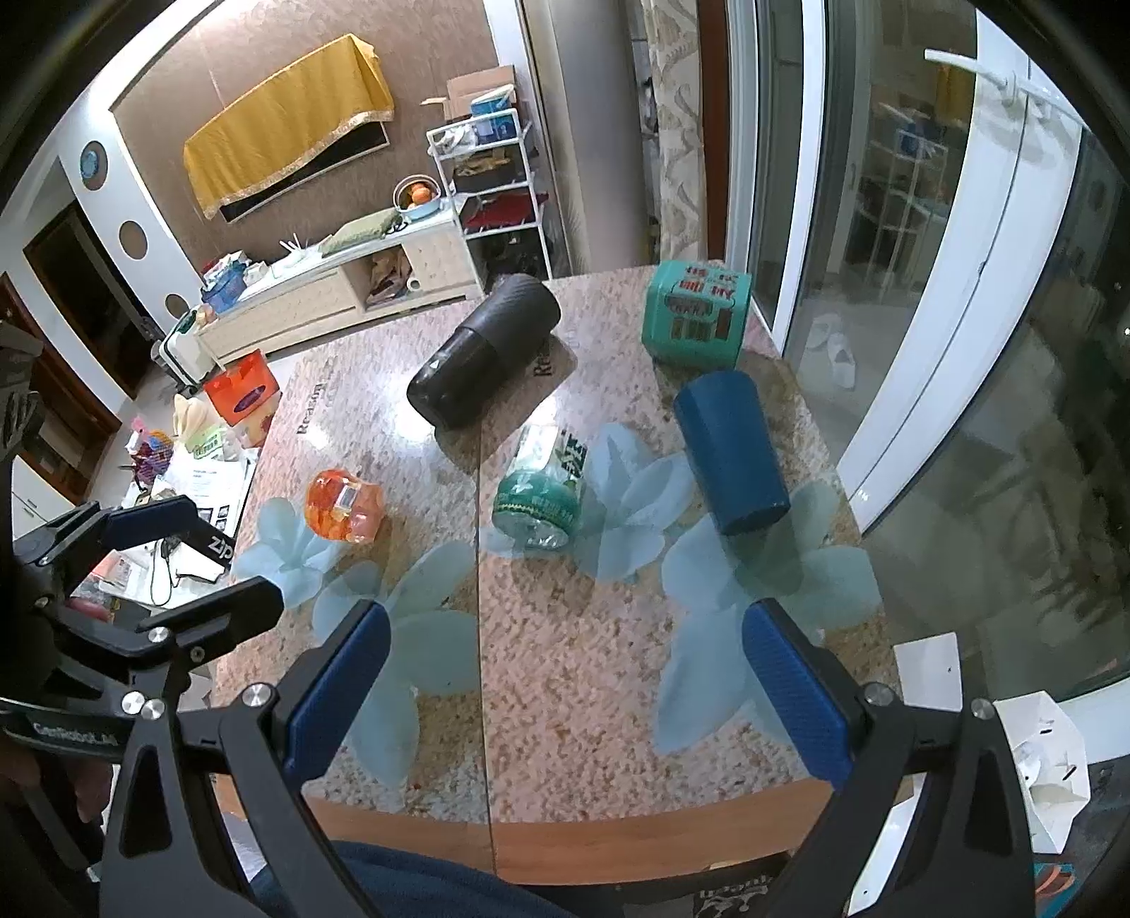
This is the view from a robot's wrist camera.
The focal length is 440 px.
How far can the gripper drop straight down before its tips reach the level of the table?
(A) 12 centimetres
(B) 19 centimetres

(B) 19 centimetres

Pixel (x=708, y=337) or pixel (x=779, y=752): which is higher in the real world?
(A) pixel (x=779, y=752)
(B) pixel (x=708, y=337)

(B) pixel (x=708, y=337)

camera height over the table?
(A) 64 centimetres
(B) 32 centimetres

(B) 32 centimetres

